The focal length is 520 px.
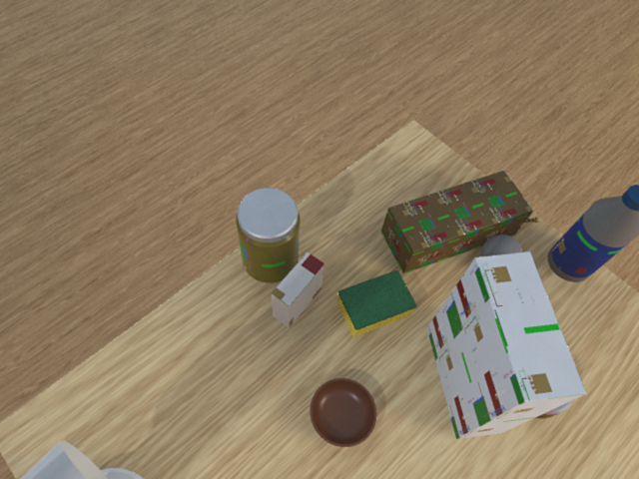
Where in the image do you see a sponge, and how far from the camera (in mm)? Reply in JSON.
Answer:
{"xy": [375, 302], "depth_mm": 717}

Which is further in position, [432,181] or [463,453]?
[432,181]

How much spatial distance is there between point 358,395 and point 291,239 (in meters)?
0.222

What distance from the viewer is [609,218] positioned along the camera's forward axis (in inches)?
26.60

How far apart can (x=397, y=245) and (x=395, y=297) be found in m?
0.084

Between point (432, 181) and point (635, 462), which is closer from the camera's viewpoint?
point (635, 462)

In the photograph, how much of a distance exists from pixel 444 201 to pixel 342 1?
1866 millimetres

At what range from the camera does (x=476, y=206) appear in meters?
0.762

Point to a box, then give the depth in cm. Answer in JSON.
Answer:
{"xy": [298, 289], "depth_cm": 66.8}

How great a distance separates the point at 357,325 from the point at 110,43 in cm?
193.7

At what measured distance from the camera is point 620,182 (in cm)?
190.7

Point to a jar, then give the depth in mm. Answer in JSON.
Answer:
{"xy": [269, 234], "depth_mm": 647}

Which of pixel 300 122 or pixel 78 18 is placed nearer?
pixel 300 122

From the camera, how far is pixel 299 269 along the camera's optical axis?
682 millimetres

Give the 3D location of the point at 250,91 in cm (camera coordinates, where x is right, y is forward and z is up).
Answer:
(-27.4, 203.1, 58.3)

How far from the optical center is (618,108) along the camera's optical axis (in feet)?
6.853

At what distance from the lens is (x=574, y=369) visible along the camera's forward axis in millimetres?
499

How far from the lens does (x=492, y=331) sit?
1.741 ft

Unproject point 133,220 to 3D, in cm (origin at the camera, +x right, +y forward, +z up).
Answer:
(-62.5, 171.3, 6.5)

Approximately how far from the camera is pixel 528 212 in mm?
763
